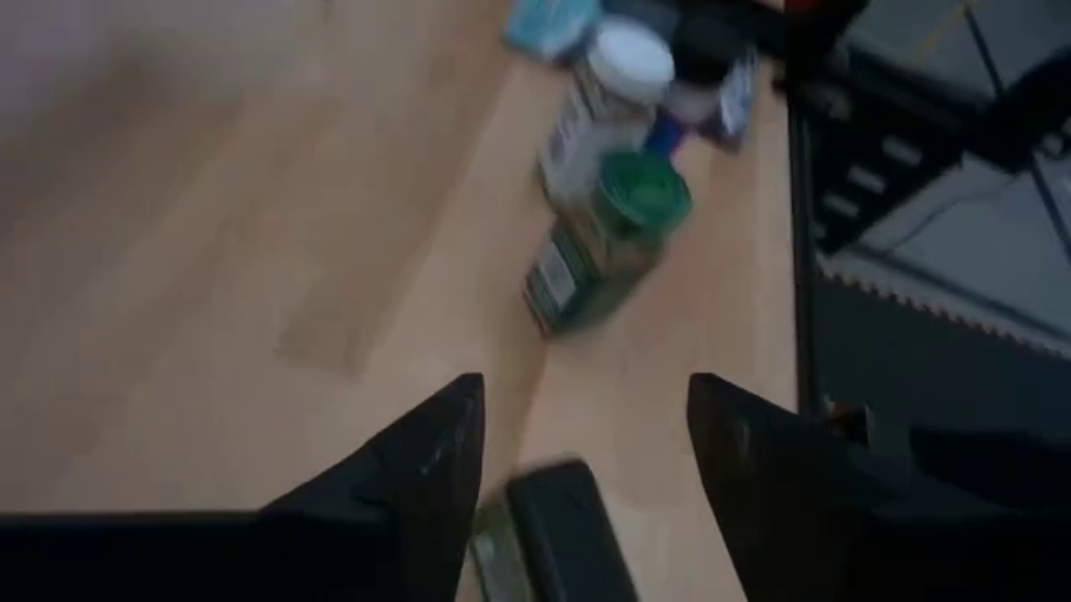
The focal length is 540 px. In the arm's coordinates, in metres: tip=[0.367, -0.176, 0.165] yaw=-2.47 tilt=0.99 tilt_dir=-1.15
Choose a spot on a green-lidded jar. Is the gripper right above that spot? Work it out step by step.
Green-lidded jar: pixel (611, 236)
Spot straight below the gripper: (434, 544)
Gap right in the image ≈ 0.047 m
Gap up in the image ≈ 0.110 m
Image right, in the arm's axes = (cos(yaw), sin(yaw)) = (cos(-2.47), sin(-2.47)) = (-0.783, -0.622)
Image up, in the arm's axes = (-sin(yaw), cos(yaw)) = (0.622, -0.783)
Move = gap right × image right + gap up × image up = 0.047 × (-0.783, -0.622) + 0.110 × (0.622, -0.783) = (0.032, -0.115) m
Target = tip + move = (0.367, -0.176) + (0.032, -0.115) = (0.399, -0.291) m
Distance to move = √(0.032² + (-0.115)²) = 0.119 m
Lined up (within 0.02 m)? 0.119 ≥ 0.02, so no
